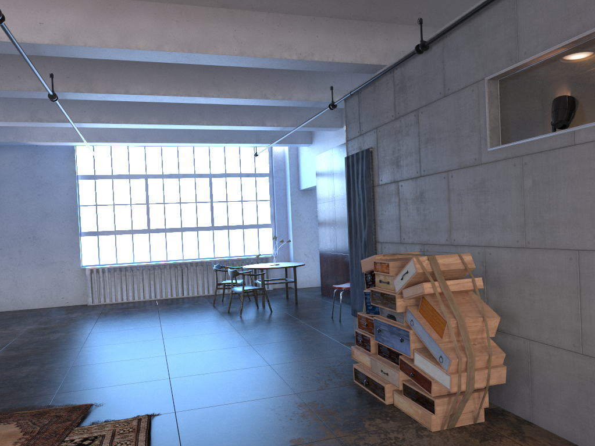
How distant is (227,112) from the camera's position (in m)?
9.49

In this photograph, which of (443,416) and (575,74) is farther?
(443,416)

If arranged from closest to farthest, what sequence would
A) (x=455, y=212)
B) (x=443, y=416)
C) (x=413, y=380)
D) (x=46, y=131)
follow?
1. (x=443, y=416)
2. (x=413, y=380)
3. (x=455, y=212)
4. (x=46, y=131)

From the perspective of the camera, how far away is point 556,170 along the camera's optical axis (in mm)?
3503

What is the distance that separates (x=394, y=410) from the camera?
4.23 meters

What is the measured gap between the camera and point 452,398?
12.4 feet

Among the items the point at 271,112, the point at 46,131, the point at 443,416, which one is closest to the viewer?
the point at 443,416

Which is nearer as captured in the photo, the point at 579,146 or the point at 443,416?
the point at 579,146

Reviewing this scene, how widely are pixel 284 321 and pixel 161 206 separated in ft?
18.1

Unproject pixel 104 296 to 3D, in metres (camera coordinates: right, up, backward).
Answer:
(-4.43, -1.69, -12.03)

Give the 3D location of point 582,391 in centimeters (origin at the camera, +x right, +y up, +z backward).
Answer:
(190, -113, -334)

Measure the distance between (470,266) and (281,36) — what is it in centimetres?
341

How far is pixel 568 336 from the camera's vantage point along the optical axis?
11.3 feet

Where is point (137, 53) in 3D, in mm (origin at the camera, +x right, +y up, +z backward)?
(-1674, 1777, -5510)

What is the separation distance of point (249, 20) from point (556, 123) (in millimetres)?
3580

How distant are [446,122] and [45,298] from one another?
10343 millimetres

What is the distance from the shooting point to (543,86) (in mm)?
3736

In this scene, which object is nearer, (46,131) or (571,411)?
(571,411)

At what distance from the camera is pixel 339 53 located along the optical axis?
19.8ft

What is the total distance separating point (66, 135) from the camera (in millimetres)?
10555

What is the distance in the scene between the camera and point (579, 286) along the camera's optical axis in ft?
11.0

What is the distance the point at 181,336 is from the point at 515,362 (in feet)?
17.1

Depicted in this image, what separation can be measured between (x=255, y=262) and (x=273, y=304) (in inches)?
104
